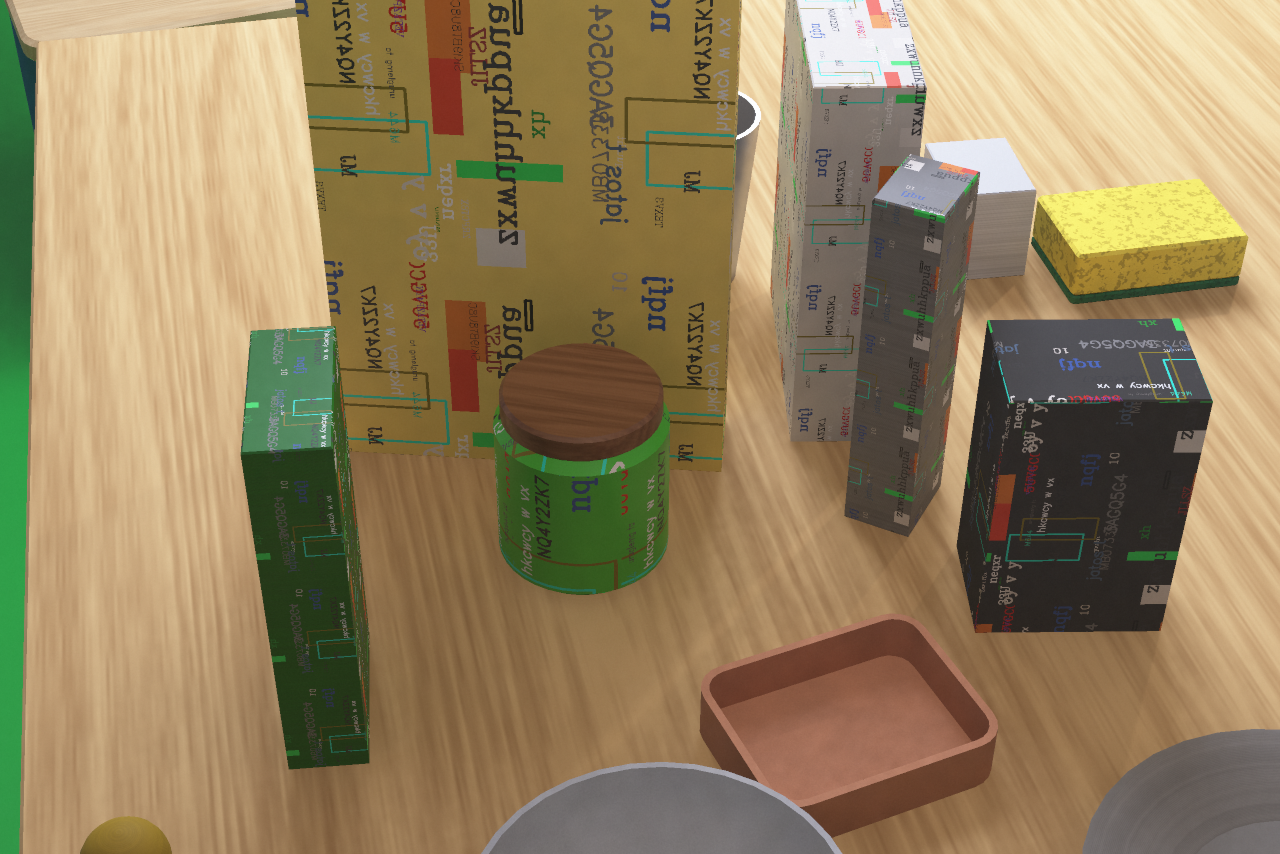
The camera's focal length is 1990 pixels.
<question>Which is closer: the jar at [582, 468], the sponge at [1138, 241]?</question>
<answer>the jar</answer>
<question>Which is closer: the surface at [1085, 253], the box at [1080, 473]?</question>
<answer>the box at [1080, 473]</answer>
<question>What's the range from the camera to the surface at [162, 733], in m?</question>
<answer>0.953 metres</answer>
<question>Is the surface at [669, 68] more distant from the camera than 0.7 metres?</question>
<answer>yes</answer>
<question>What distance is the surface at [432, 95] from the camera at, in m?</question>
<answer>0.977 metres</answer>
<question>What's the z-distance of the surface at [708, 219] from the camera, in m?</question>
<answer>1.008 metres</answer>
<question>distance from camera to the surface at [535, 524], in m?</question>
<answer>1.001 metres</answer>
